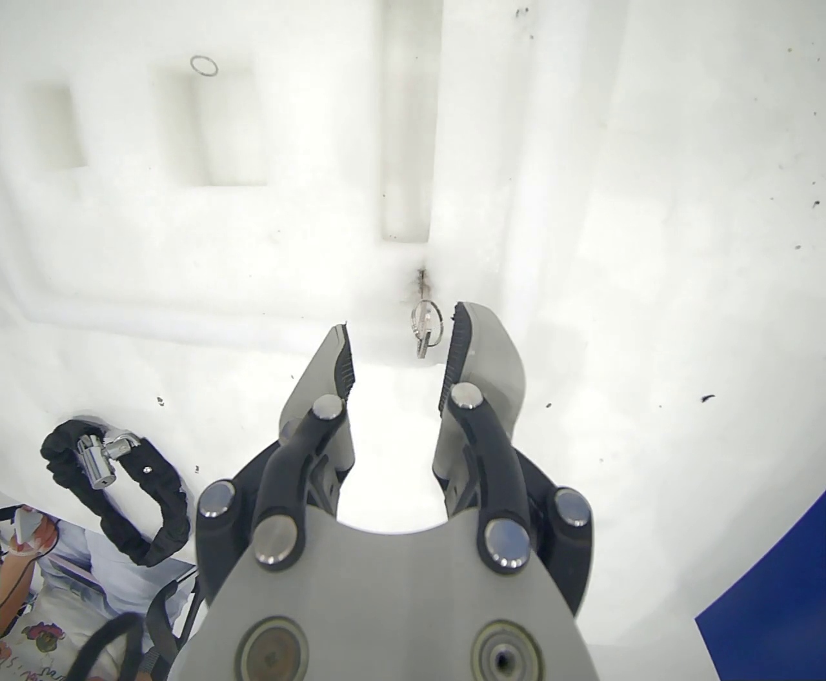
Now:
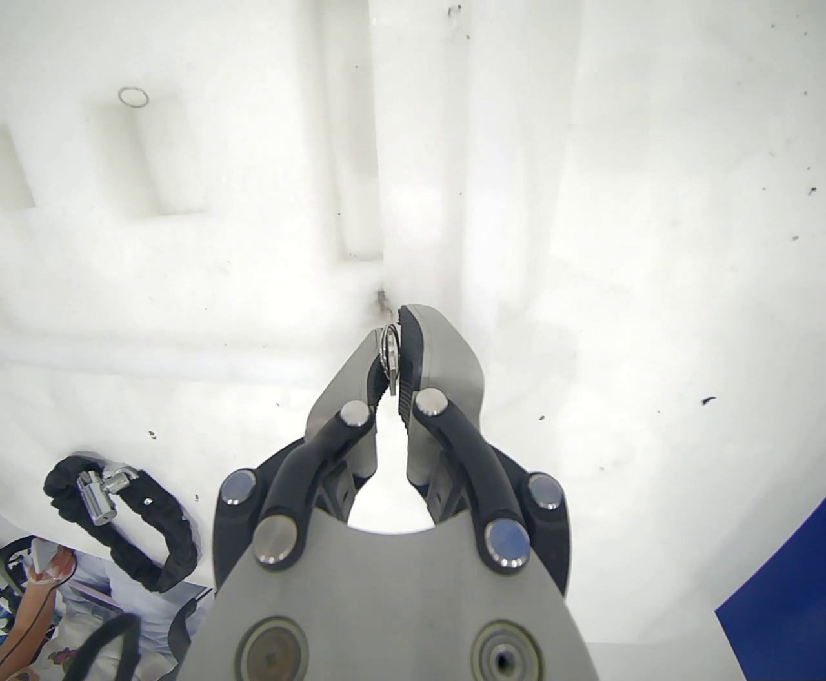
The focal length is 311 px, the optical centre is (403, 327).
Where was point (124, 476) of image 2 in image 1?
[125, 443]
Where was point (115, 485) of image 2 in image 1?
[116, 451]
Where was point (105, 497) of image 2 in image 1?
[105, 462]
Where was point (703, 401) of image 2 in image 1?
[703, 398]
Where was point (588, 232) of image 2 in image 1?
[611, 230]
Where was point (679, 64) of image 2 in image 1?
[706, 83]
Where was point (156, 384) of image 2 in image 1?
[174, 350]
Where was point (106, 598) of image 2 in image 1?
[86, 574]
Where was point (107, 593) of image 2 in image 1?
[87, 569]
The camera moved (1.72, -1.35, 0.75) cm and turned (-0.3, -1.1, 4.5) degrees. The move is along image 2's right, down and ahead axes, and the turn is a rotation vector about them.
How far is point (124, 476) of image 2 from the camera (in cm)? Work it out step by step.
Same point in image 1: (125, 443)
Lens distortion: too large to triangulate
Estimated depth: about 27.1 cm
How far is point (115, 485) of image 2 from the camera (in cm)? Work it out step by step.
Same point in image 1: (116, 451)
Lens distortion: too large to triangulate
Estimated depth: about 26.5 cm
